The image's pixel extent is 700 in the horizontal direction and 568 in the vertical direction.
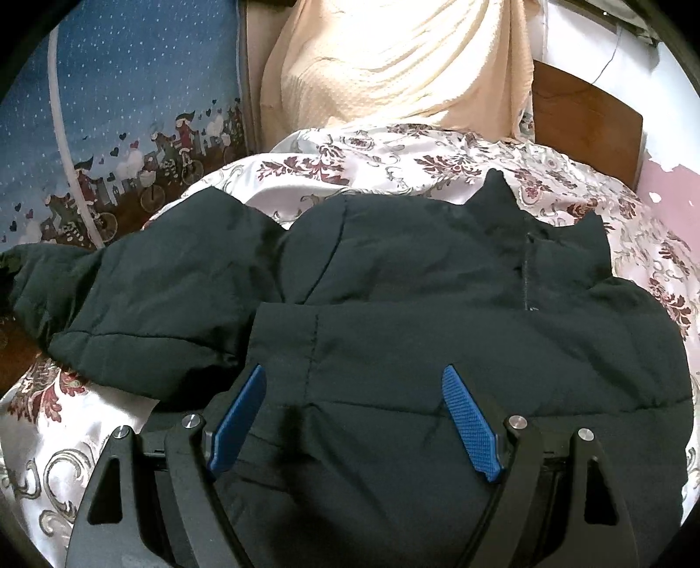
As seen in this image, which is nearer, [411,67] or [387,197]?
[387,197]

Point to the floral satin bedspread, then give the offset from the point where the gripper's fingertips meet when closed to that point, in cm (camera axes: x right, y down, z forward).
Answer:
(394,166), offset (8.0, -27.8, 33.1)

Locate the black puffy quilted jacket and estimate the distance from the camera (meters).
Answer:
[438,284], 0.210 meters

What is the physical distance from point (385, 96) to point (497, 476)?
1.064 metres

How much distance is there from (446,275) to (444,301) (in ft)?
0.095

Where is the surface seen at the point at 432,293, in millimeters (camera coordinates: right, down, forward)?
(63, -1, 204)

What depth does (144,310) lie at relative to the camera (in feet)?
0.468

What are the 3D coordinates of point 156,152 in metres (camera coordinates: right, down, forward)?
(-0.595, -0.436, 0.575)

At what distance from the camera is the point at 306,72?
2.515ft

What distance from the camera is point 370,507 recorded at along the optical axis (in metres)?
0.104

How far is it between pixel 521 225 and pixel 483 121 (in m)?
0.984

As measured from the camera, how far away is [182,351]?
13.6cm

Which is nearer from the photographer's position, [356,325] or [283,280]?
[356,325]

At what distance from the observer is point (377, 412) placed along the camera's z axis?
0.137 metres

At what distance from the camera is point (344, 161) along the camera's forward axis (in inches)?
15.88

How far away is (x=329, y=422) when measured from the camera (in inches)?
5.29

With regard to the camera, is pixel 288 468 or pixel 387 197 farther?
pixel 387 197

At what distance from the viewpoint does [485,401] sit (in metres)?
0.082
